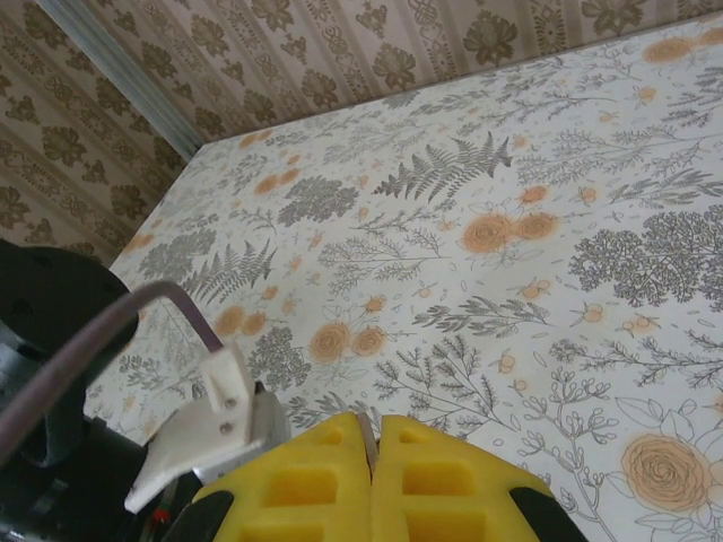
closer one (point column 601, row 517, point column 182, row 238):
point column 601, row 517
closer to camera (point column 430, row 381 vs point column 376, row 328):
point column 430, row 381
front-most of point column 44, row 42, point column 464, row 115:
point column 464, row 115
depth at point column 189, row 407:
24 centimeters
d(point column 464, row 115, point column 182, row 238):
44 centimeters
